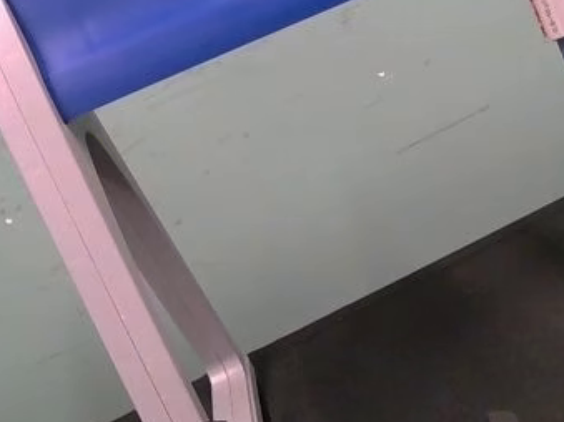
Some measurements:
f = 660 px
Comparing the spot at column 488, row 283 and the spot at column 50, row 268, the more distant object is the spot at column 50, row 268.
Of the pair the spot at column 227, row 113 and the spot at column 548, row 308, the one farther out is the spot at column 227, row 113.
The depth of the spot at column 508, row 401 is 305 mm.
From the viewpoint of this photo, the spot at column 420, row 205 is 730 mm away.
The spot at column 479, row 226 has a depth from the camera of 748 mm.
The actual distance between the spot at column 508, row 401 and the spot at column 479, row 226 is close to 464 mm.
